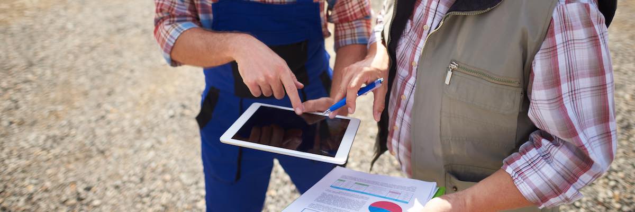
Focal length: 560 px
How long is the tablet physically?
21.3 cm
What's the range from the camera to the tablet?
97.1 cm
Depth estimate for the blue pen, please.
98.7 cm
